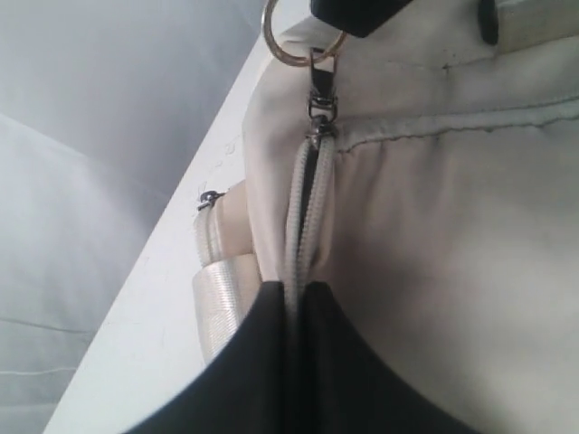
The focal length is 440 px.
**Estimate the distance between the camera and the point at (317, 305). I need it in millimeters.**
101

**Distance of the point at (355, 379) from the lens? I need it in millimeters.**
73

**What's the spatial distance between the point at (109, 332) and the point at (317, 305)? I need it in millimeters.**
349

